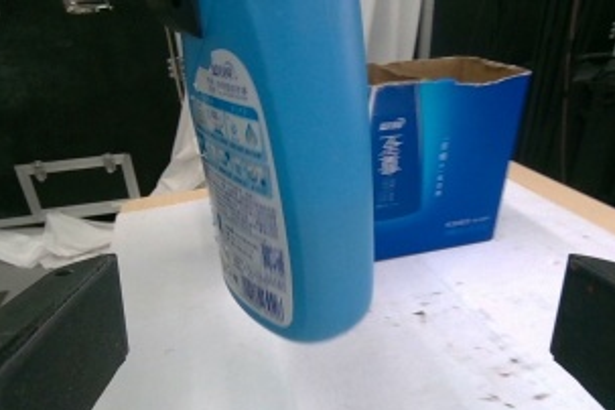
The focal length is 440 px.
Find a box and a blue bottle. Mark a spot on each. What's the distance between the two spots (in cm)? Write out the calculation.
Box: at (445, 100), depth ≈ 35.8 cm
Blue bottle: at (272, 51), depth ≈ 12.1 cm
Offset in the image plane ≈ 14.2 cm
Depth offset = 35.8 - 12.1 = 23.7 cm
Total distance = sqrt(offset in the image plane^2 + depth offset^2) = sqrt(14.2^2 + 23.7^2) = 27.6 cm
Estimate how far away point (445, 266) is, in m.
0.410
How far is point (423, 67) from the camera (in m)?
0.440
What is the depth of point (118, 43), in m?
1.676
